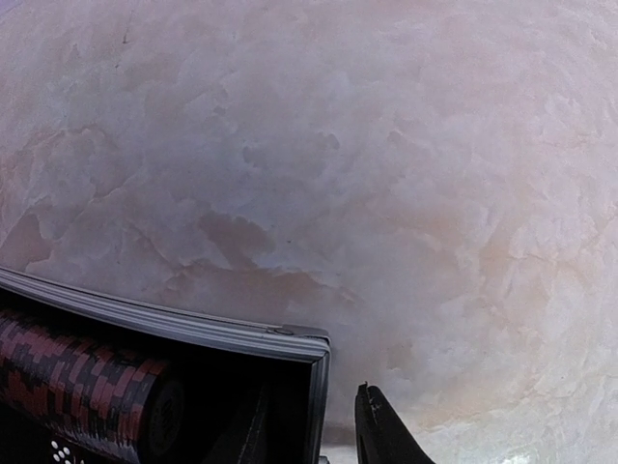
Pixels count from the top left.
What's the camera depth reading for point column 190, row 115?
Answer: about 5.1 inches
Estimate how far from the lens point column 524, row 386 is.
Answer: about 4.3 inches
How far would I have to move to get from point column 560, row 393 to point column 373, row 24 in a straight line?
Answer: about 7.1 inches
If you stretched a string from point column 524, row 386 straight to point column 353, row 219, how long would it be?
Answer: about 3.9 inches
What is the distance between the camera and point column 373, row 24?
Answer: about 5.1 inches
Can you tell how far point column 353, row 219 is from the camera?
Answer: about 4.7 inches
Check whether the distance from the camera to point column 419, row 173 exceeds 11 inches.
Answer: no
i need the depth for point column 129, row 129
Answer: about 5.1 inches
